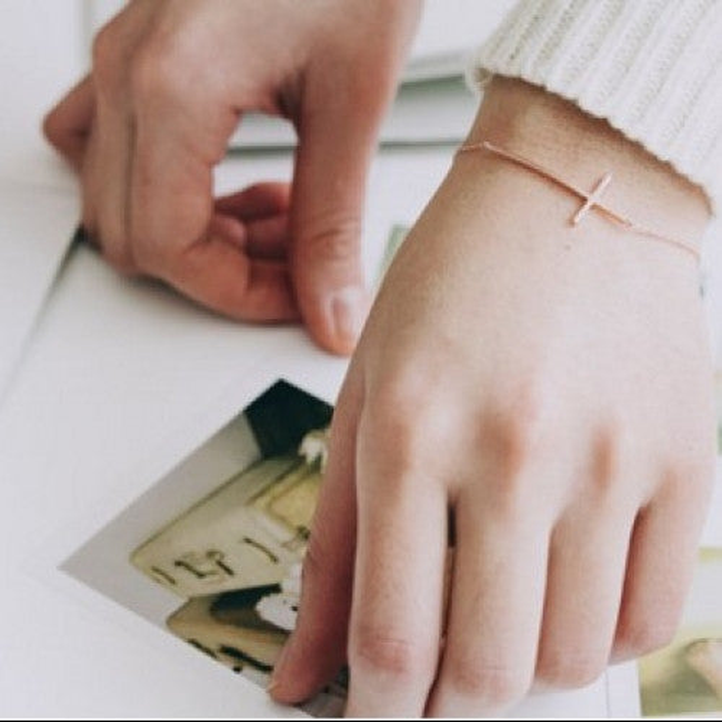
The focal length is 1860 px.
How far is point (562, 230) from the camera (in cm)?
42.5
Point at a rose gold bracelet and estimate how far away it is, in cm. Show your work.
Position in the image: (584, 195)
Edge pixels: (471, 143), (699, 256)
Size in pixels = √((699 − 471)² + (256 − 143)²) = 254 px
Actual size ≈ 5.9 cm
Distance = focal length × actual size ÷ size in pixels = 1860 × 5.9 ÷ 254 = 43.2 cm
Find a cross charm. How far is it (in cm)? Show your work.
Position in the image: (592, 198)
Edge pixels: (572, 224), (611, 174)
Size in pixels = √((611 − 572)² + (224 − 174)²) = 63 px
Actual size ≈ 1.5 cm
Distance = focal length × actual size ÷ size in pixels = 1860 × 1.5 ÷ 63 = 44.3 cm
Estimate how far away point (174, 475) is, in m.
0.488
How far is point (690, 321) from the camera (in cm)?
42.8
